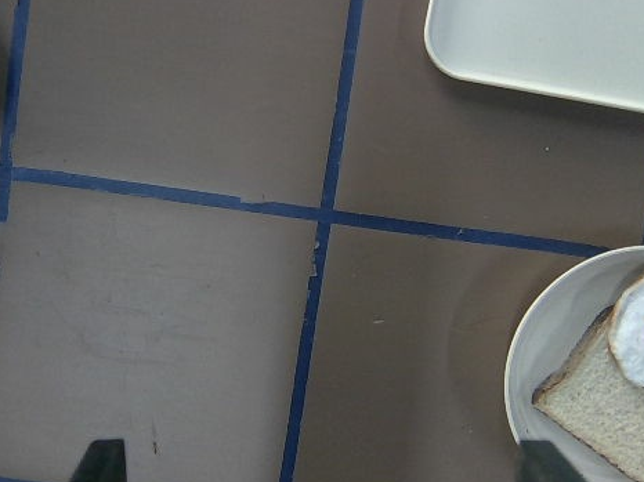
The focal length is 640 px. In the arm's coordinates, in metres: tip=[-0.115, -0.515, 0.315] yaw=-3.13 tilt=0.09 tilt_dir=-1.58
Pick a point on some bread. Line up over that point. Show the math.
Bread: pixel (639, 427)
Where the gripper would land: (286, 292)
Gap right in the image ≈ 0.257 m
Gap up in the image ≈ -0.101 m
Image right, in the arm's axes = (cos(yaw), sin(yaw)) = (cos(-3.13), sin(-3.13)) = (-1.000, -0.012)
Image up, in the arm's axes = (-sin(yaw), cos(yaw)) = (0.012, -1.000)
Move = gap right · image right + gap up · image up = 0.257 · (-1.000, -0.012) + (-0.101) · (0.012, -1.000) = (-0.258, 0.098) m
New position = tip + move = (-0.115, -0.515) + (-0.258, 0.098) = (-0.373, -0.417) m
Distance to move = √((-0.258)² + 0.098²) = 0.276 m
Lined up already (within 0.02 m)? 0.276 ≥ 0.02, so no
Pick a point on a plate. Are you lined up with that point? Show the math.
Plate: pixel (556, 321)
Where the gripper would land: (286, 292)
Gap right in the image ≈ 0.199 m
Gap up in the image ≈ -0.022 m
Image right, in the arm's axes = (cos(yaw), sin(yaw)) = (cos(-3.13), sin(-3.13)) = (-1.000, -0.012)
Image up, in the arm's axes = (-sin(yaw), cos(yaw)) = (0.012, -1.000)
Move = gap right · image right + gap up · image up = 0.199 · (-1.000, -0.012) + (-0.022) · (0.012, -1.000) = (-0.199, 0.020) m
New position = tip + move = (-0.115, -0.515) + (-0.199, 0.020) = (-0.314, -0.495) m
Distance to move = √((-0.199)² + 0.020²) = 0.200 m
Lined up (within 0.02 m)? 0.200 ≥ 0.02, so no
